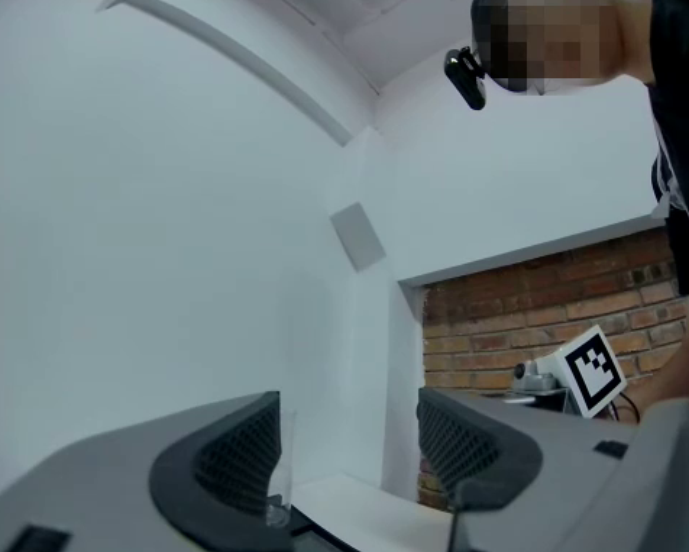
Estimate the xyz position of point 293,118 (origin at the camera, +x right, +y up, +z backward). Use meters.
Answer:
(-0.214, 0.656, -0.796)

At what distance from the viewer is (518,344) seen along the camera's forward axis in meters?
0.52

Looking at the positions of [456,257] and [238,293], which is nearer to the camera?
[238,293]

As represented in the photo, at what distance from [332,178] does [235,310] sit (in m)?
0.65

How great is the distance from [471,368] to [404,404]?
24.4 centimetres

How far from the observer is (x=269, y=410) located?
0.08 metres

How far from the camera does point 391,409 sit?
0.57m

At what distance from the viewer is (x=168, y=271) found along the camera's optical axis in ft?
1.32

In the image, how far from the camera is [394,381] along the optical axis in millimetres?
606

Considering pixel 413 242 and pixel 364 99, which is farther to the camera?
pixel 364 99

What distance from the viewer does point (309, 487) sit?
44.1 cm

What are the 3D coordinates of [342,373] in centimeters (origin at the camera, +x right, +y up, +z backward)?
(-0.8, -31.6, -66.9)

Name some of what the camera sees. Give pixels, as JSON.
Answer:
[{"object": "cup", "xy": [285, 458]}]

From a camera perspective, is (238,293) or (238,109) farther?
(238,109)

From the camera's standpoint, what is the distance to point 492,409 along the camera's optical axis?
5.6 cm

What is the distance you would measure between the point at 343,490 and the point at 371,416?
0.23 metres

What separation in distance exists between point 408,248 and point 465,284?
0.791 feet

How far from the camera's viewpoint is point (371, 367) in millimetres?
637
